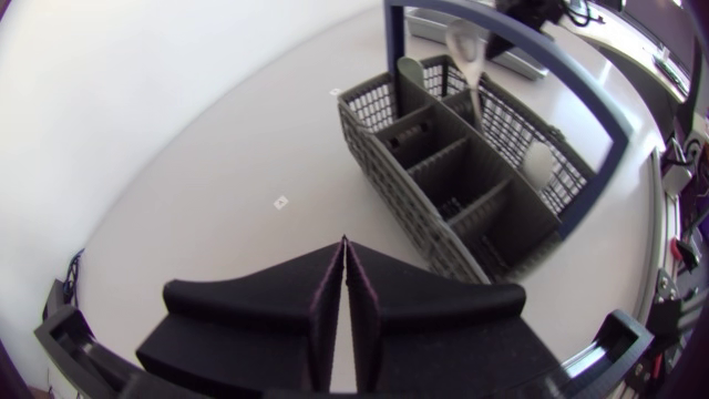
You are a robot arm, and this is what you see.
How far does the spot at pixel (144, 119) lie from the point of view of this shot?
I'd say 42.9 cm.
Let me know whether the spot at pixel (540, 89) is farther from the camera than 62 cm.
Nope.
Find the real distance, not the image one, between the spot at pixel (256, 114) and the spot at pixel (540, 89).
Somewhere around 56.2 cm.
